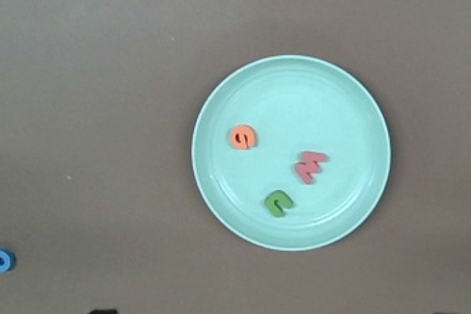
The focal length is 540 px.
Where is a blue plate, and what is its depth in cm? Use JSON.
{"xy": [305, 105], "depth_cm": 54.3}
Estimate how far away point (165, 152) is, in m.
0.562
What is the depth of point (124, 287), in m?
0.588
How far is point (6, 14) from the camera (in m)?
0.548
